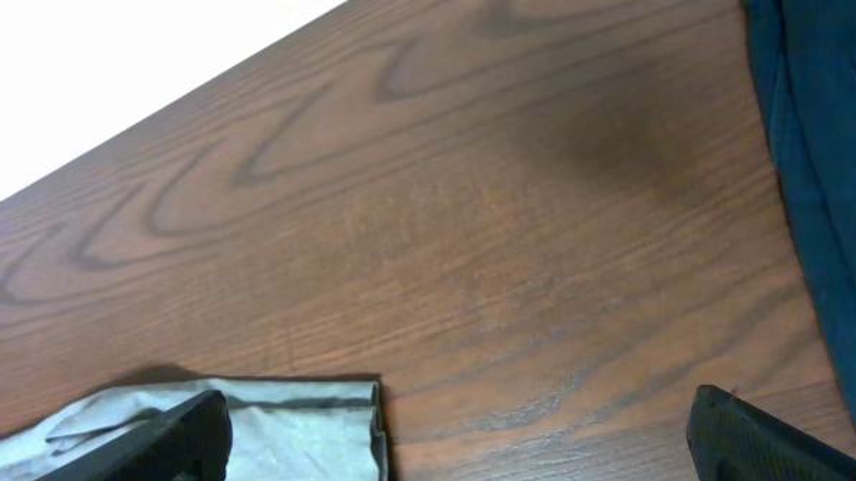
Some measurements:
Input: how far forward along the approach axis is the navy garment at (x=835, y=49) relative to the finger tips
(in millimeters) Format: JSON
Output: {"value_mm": 185}
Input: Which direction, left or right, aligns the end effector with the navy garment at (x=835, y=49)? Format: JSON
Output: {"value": "right"}
